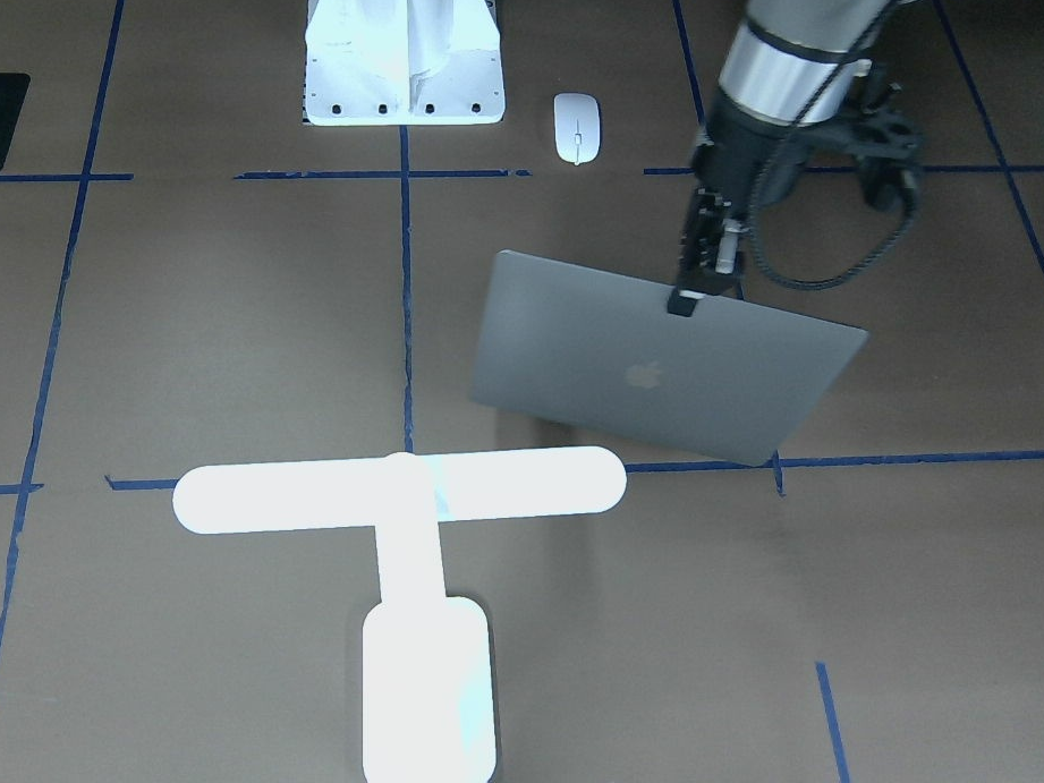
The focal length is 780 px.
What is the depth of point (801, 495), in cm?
84.6
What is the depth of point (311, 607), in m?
0.777
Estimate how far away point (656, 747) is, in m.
0.738
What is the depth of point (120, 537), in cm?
79.7
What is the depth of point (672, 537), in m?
0.818
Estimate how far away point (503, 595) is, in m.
0.789
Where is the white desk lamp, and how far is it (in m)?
(427, 707), 0.425 m
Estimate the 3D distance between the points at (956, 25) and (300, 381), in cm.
108.0
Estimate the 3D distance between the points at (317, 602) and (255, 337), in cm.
30.7
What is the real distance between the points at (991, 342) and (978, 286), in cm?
8.0
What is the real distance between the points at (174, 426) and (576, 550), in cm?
45.0
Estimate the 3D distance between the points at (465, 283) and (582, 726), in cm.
49.3
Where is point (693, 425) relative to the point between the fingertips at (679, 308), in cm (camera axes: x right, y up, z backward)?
4.2, -10.1, -10.4
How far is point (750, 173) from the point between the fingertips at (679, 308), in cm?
15.4
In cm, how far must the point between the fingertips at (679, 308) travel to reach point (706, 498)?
28.7
